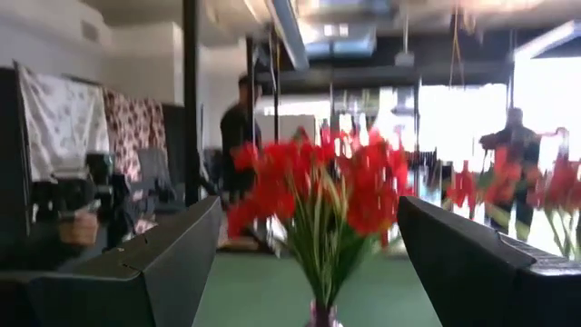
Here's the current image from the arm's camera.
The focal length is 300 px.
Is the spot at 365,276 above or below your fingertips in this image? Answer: In the image, the spot at 365,276 is below the fingertips.
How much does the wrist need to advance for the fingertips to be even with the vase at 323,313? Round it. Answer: The vase at 323,313: 15 cm.
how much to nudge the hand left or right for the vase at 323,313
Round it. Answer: Roughly 3 cm right for the vase at 323,313.
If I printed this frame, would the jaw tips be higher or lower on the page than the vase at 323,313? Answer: The jaw tips are higher in the frame.
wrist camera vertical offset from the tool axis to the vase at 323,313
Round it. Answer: Approximately 22 cm down.
